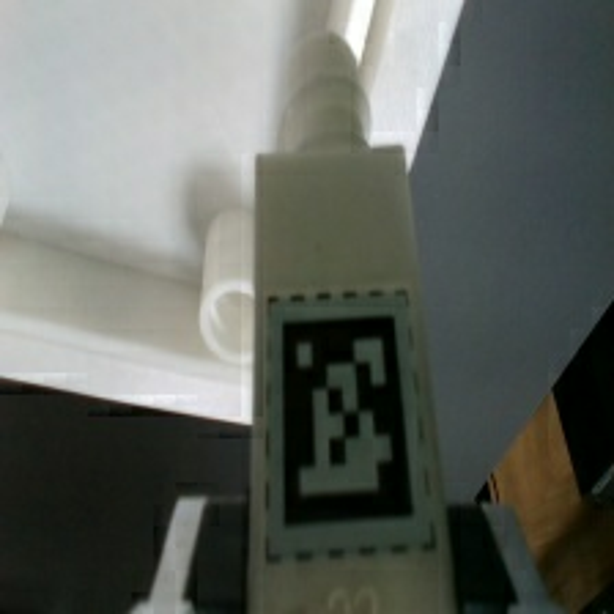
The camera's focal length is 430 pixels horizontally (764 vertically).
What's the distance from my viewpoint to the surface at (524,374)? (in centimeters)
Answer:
About 26.3 cm
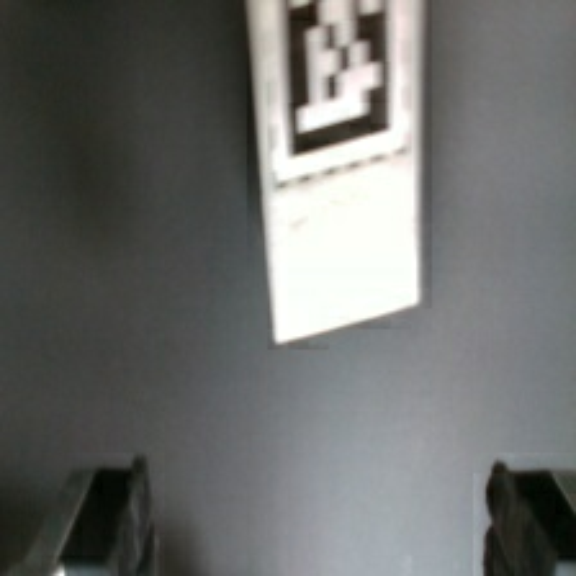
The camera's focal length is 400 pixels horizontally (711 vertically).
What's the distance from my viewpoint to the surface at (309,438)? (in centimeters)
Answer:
About 12.4 cm
